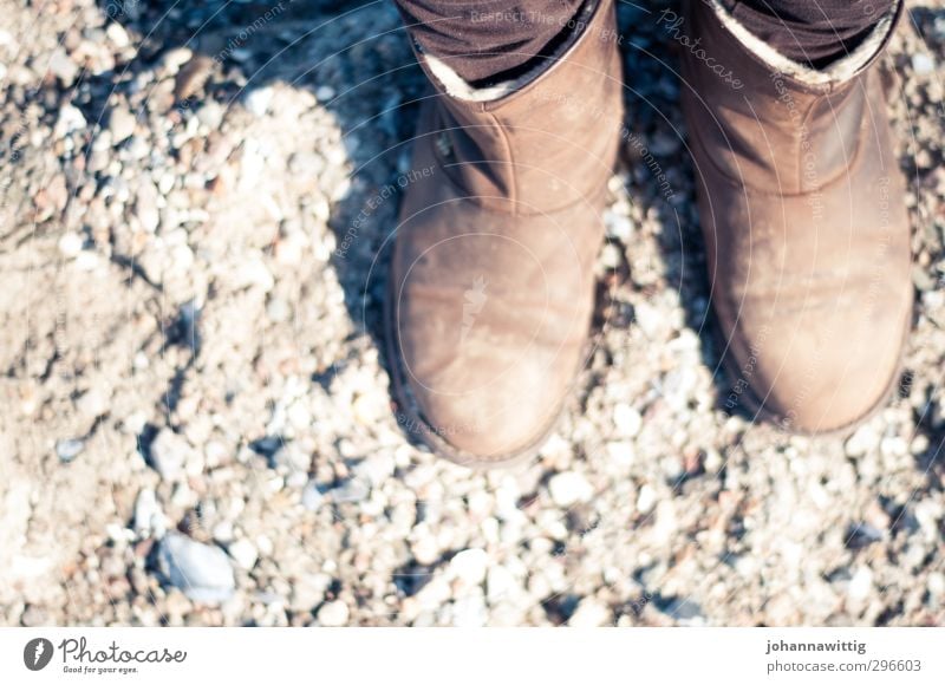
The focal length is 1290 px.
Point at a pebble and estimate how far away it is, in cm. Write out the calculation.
Pixel: (196, 568)
Edge pixels: (161, 542), (232, 594)
Size in the image = sqrt((232 - 161)^2 + (594 - 542)^2) = 88 px
Actual size: about 4.7 cm
Distance from the camera = focal length * actual size / size in the image = 1290 * 4.7 / 88 = 68.9 cm
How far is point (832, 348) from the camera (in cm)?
64.9
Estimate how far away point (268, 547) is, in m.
0.691
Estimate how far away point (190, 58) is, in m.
0.752
